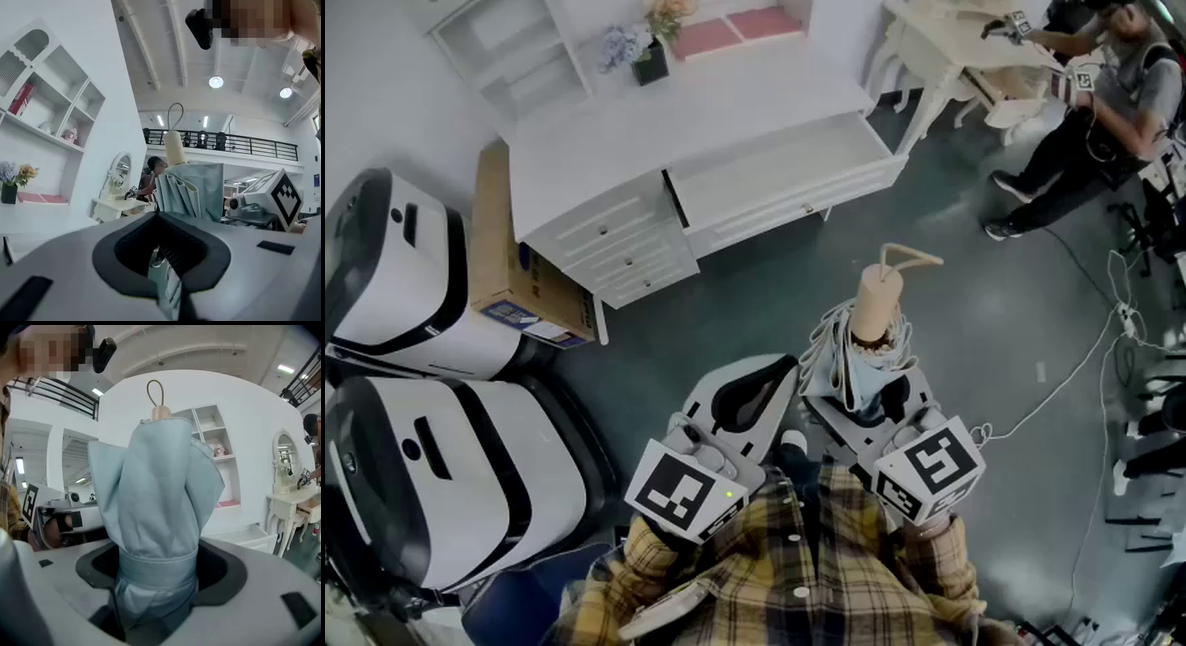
* **range delta the surface at <125, 175> minus the umbrella at pixel <193, 183>:** 1.9 m
* **the surface at <54, 182>-the surface at <189, 90> closer to camera:** the surface at <54, 182>
* **which nearer the surface at <217, 75> or the surface at <139, 172>:** the surface at <139, 172>
* **nearest pick (the surface at <142, 139>, the surface at <120, 77>):** the surface at <120, 77>
